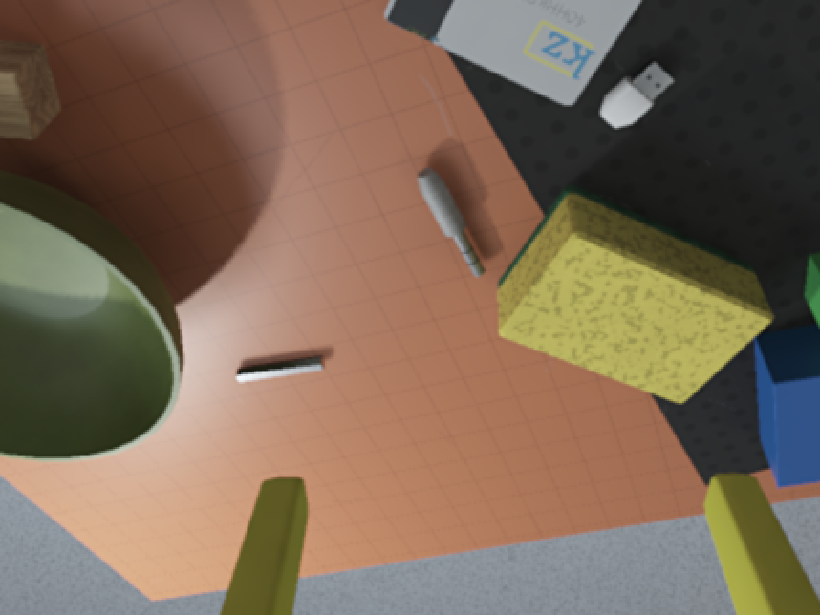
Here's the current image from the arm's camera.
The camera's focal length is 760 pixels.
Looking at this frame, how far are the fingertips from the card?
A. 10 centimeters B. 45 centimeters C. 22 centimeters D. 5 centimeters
C
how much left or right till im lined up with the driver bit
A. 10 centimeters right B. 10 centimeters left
B
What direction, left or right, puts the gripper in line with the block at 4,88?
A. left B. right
A
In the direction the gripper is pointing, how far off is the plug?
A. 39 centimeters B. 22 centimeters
B
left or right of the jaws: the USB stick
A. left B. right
B
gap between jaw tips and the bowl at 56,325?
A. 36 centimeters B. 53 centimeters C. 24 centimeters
A
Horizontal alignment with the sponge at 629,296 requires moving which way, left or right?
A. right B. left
A
